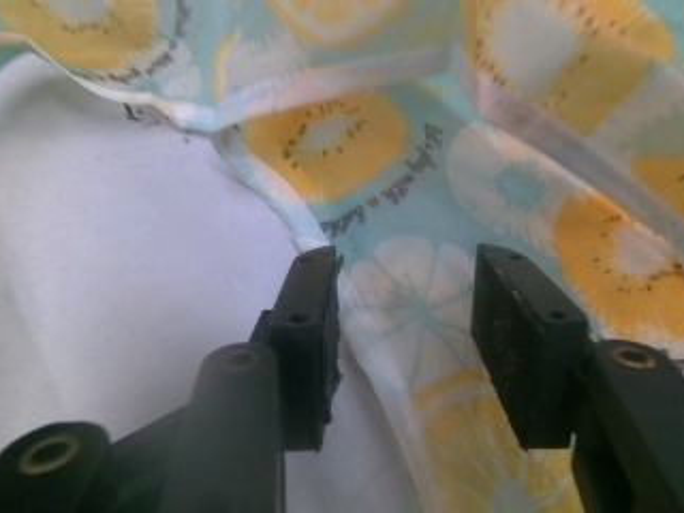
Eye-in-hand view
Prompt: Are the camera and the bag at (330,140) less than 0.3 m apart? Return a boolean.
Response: True

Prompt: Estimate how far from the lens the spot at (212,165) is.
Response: 0.127 m, roughly.

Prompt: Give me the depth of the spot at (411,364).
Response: Roughly 0.101 m from the viewpoint.

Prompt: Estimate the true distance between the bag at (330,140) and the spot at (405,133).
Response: 0.020 m or so.

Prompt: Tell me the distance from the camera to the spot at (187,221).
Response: Looks like 0.129 m.

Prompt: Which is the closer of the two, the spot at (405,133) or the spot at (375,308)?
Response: I'd say the spot at (375,308).

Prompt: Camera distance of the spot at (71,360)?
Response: It's roughly 0.118 m from the lens.

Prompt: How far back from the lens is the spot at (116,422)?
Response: 0.109 m, roughly.

